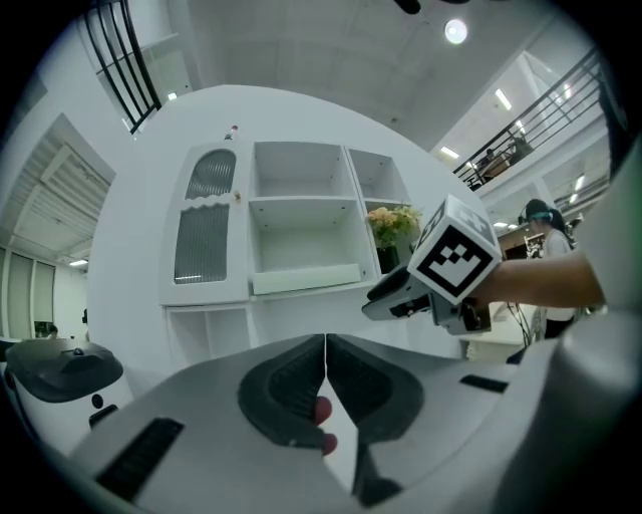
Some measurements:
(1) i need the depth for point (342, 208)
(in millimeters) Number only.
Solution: 589
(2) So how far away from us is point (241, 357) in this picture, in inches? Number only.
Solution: 2.5
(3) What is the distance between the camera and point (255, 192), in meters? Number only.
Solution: 0.566
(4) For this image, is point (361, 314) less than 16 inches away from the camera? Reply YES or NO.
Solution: NO
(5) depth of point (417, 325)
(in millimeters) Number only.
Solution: 709
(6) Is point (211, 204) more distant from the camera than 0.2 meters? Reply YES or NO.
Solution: YES
